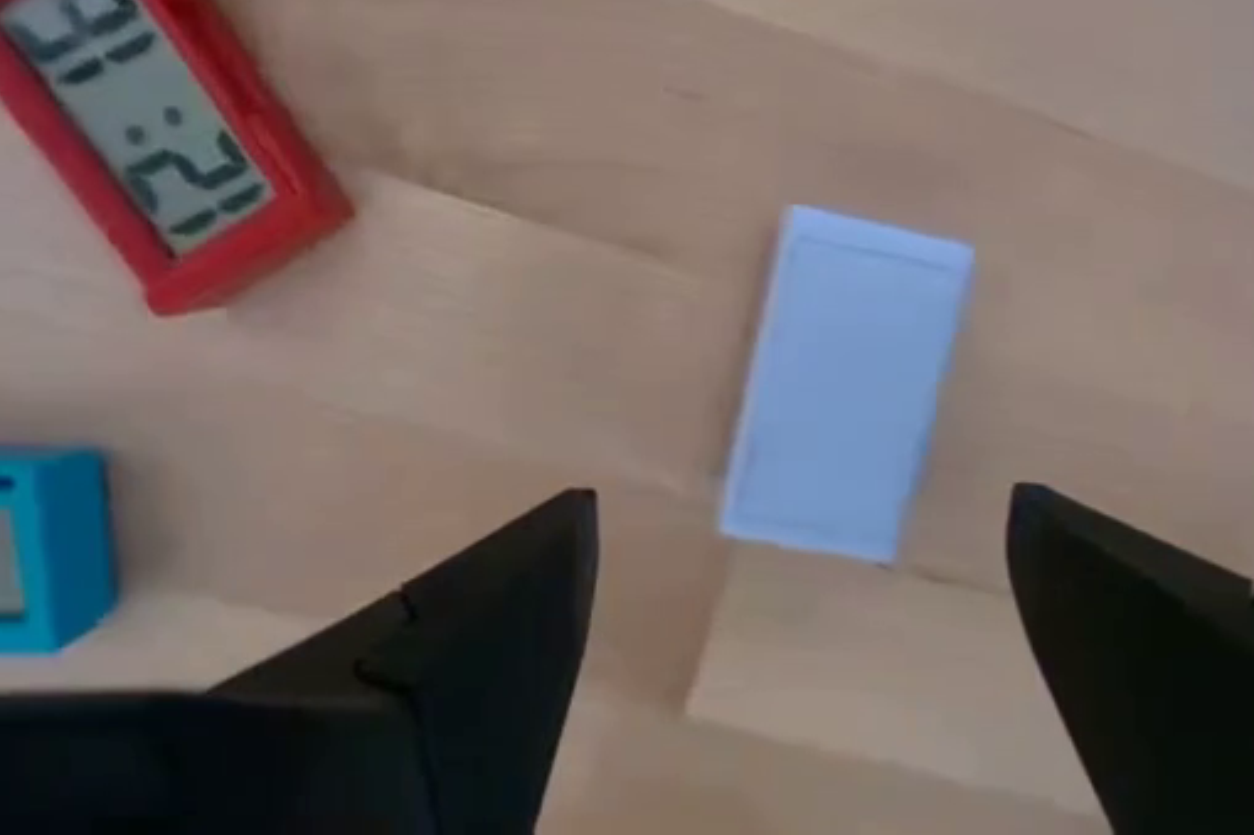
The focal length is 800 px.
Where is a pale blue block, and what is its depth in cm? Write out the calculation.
Location: (868, 294)
Opposite edges: (807, 549), (883, 225)
Span in the image = sqrt((883 - 807)^2 + (549 - 225)^2) = 333 px
Real span ≈ 6.2 cm
Distance = focal length * real span / span in the image = 800 * 6.2 / 333 = 14.9 cm
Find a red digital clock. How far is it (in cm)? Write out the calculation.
Location: (89, 30)
Opposite edges: (49, 158), (228, 26)
Span in the image = sqrt((228 - 49)^2 + (158 - 26)^2) = 222 px
Real span ≈ 3.6 cm
Distance = focal length * real span / span in the image = 800 * 3.6 / 222 = 13.0 cm
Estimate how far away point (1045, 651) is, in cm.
9.5
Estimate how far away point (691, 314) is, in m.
0.156
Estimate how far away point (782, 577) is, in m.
0.167
